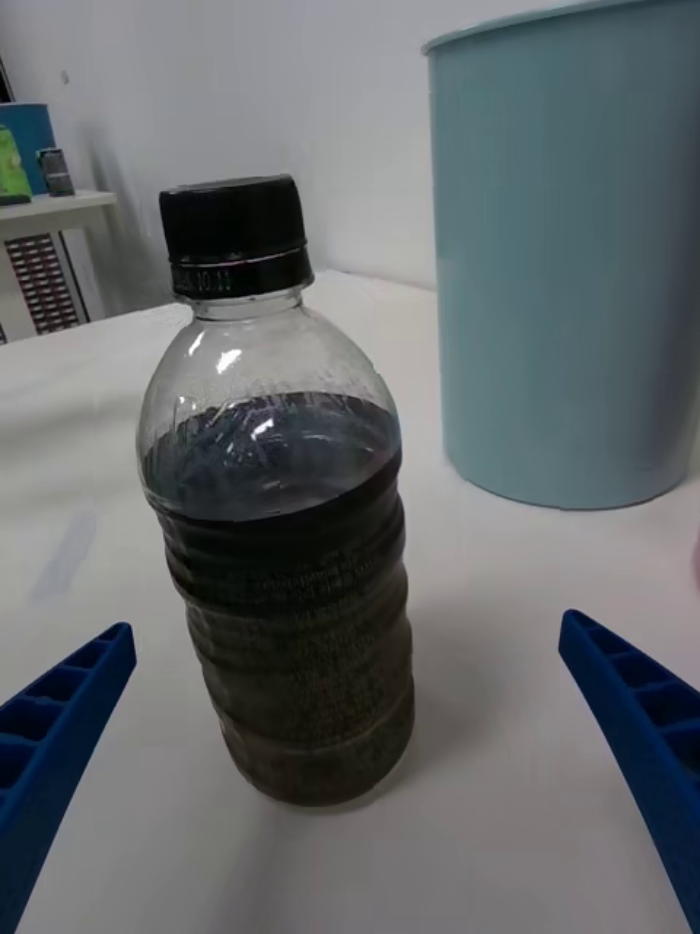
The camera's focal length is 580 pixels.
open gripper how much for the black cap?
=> 2.9 centimeters.
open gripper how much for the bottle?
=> 5.9 centimeters.
